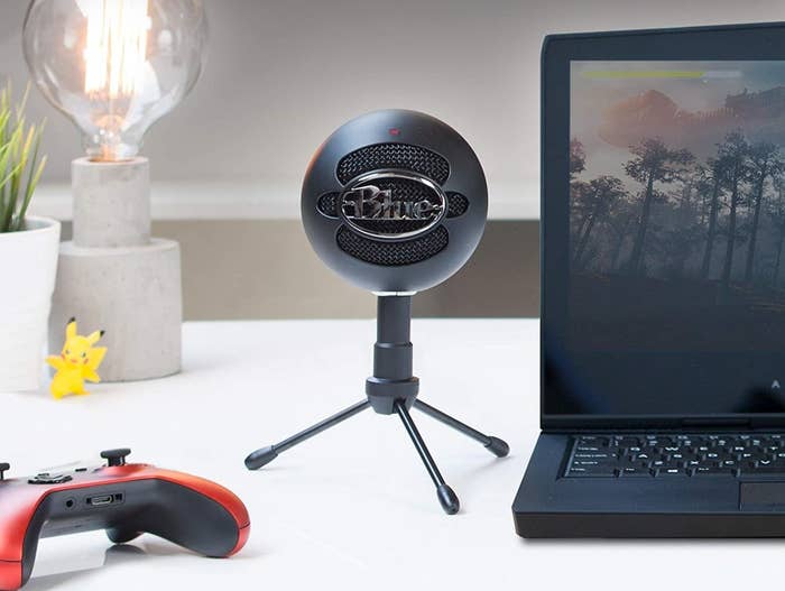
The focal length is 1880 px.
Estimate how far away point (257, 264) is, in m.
1.688
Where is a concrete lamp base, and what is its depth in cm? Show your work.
Location: (119, 275)
Edges: (101, 163), (137, 378)
Span in pixels = √((137 - 101)² + (378 - 163)²) = 218 px
Actual span ≈ 14.5 cm
Distance from the camera = focal length × actual span / span in pixels = 1880 × 14.5 / 218 = 125.0 cm
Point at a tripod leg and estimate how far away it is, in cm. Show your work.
Location: (302, 436)
Edges: (246, 465), (369, 403)
Span in pixels = √((369 - 246)² + (465 - 403)²) = 138 px
Actual span ≈ 7.6 cm
Distance from the camera = focal length × actual span / span in pixels = 1880 × 7.6 / 138 = 103.5 cm
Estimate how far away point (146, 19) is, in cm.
132.3
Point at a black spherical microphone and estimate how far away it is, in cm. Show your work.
Location: (394, 248)
Edges: (394, 110), (444, 510)
Span in pixels = √((444 - 394)² + (510 - 110)²) = 403 px
Actual span ≈ 21.4 cm
Distance from the camera = focal length × actual span / span in pixels = 1880 × 21.4 / 403 = 99.8 cm
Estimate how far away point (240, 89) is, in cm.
164.9
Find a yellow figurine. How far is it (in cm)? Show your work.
Location: (76, 362)
Edges: (62, 397), (95, 331)
Span in pixels = √((95 - 62)² + (397 - 331)²) = 74 px
Actual span ≈ 4.8 cm
Distance from the camera = focal length × actual span / span in pixels = 1880 × 4.8 / 74 = 121.9 cm
